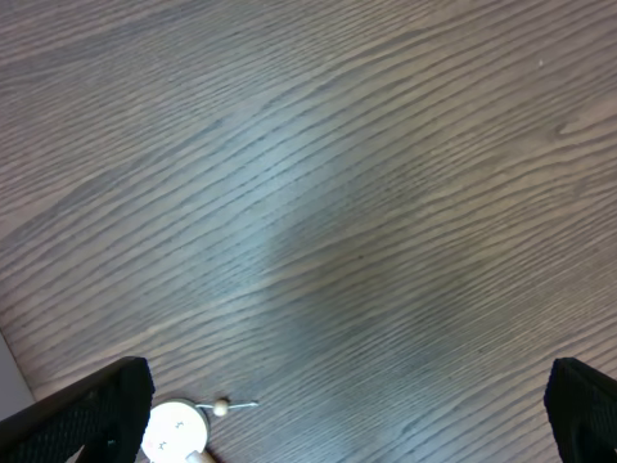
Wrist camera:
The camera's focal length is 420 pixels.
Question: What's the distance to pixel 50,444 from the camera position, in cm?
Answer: approximately 6.9 cm

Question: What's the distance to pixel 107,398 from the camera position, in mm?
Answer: approximately 83 mm

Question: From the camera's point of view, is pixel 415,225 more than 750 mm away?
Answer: no

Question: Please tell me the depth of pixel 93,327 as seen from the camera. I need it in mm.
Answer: approximately 328 mm

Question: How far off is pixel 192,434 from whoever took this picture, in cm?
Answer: approximately 32.4 cm

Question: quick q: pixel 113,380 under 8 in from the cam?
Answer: yes

